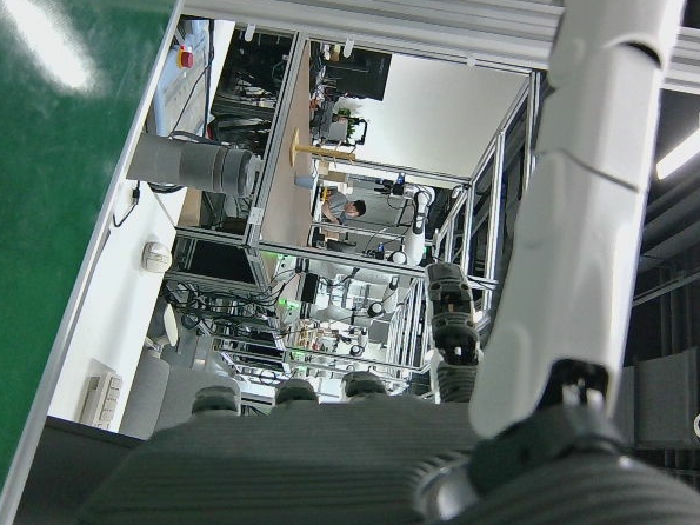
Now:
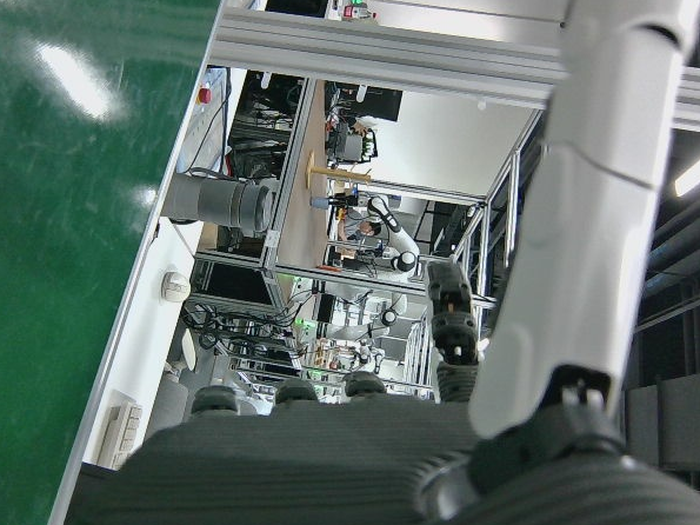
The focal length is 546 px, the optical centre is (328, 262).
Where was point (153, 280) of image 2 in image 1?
[133, 249]
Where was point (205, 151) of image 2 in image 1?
[187, 118]
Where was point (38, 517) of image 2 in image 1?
[4, 447]
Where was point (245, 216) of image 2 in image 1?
[228, 180]
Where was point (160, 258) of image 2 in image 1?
[140, 227]
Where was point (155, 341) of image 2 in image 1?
[136, 313]
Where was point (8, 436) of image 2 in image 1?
out of view
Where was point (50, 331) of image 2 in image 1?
[14, 244]
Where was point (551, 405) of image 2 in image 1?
on the gripper
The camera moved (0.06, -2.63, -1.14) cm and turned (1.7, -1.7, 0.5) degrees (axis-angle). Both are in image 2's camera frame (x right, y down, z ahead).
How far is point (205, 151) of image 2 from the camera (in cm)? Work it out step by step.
In image 1: (187, 118)
Lens distortion: small
Without the rotation = (187, 118) rotated by (-1.7, 1.7, -0.5) degrees = (204, 137)
Parallax in y = 137 - 151 = -14 px
Pixels from centre = 137 - 262 = -125 px
Depth = (focal length * move down - pixels from centre * move ahead) / parallax = (546 * (-2.63) - (-125) * (-1.14)) / (-14) = (-1435.98 - 142.5) / (-14) = -1578.48 / (-14) = 112.7 cm
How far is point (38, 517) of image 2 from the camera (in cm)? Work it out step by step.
In image 1: (4, 447)
Lens distortion: small
Without the rotation = (4, 447) rotated by (-1.7, 1.7, -0.5) degrees = (24, 465)
Parallax in y = 465 - 517 = -52 px
Pixels from centre = 465 - 262 = 203 px
Depth = (focal length * move down - pixels from centre * move ahead) / parallax = (546 * (-2.63) - 203 * (-1.14)) / (-52) = (-1435.98 - (-231.42)) / (-52) = -1204.56 / (-52) = 23.2 cm
